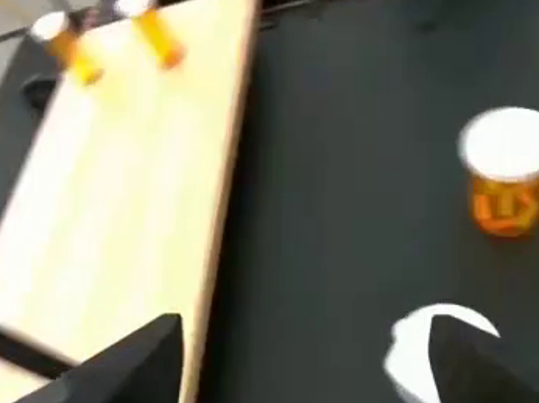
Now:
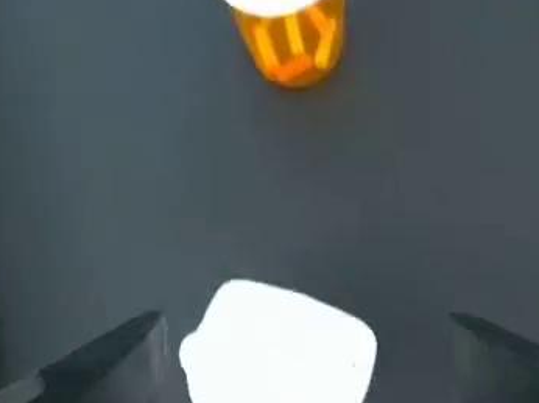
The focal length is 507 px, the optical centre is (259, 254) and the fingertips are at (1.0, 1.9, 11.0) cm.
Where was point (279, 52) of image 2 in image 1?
[493, 212]
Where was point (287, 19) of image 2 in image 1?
[504, 193]
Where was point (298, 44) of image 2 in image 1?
[508, 210]
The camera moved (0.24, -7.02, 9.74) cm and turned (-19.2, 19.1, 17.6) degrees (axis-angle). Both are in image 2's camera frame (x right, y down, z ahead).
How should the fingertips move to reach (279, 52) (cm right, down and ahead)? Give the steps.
Match in image 1: (493, 212)
Lens distortion: small
With the camera's turn undone = (493, 212) rotated by (19.2, -19.1, -17.6) degrees = (274, -5)
Parallax in y = -5 - 52 = -57 px
Pixels from centre = -5 - 254 = -259 px
Depth = (focal length * move down - pixels from centre * move ahead) / parallax = (507 * (-7.02) - (-259) * 9.74) / (-57) = (-3559.14 - (-2522.66)) / (-57) = -1036.48 / (-57) = 18.2 cm
Right of the camera = (x - centre x) * depth / focal length = (279 - 259) * 18.2 / 507 = 0.7 cm
Down from the camera = (y - centre y) * depth / focal length = (52 - 254) * 18.2 / 507 = -7.3 cm
Offset = (right, down, depth) - fingertips = (0.7, -7.3, 18.2) - (1.0, 1.9, 11.0) = (-0.3, -9.2, 7.2) cm
Between the fingers? no
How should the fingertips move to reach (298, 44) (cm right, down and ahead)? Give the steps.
Match in image 1: (508, 210)
Lens distortion: small
With the camera's turn undone = (508, 210) rotated by (19.2, -19.1, -17.6) degrees = (287, -10)
Parallax in y = -10 - 44 = -54 px
Pixels from centre = -10 - 254 = -264 px
Depth = (focal length * move down - pixels from centre * move ahead) / parallax = (507 * (-7.02) - (-264) * 9.74) / (-54) = (-3559.14 - (-2571.36)) / (-54) = -987.78 / (-54) = 18.3 cm
Right of the camera = (x - centre x) * depth / focal length = (298 - 259) * 18.3 / 507 = 1.4 cm
Down from the camera = (y - centre y) * depth / focal length = (44 - 254) * 18.3 / 507 = -7.6 cm
Offset = (right, down, depth) - fingertips = (1.4, -7.6, 18.3) - (1.0, 1.9, 11.0) = (0.4, -9.5, 7.3) cm
Between the fingers? no
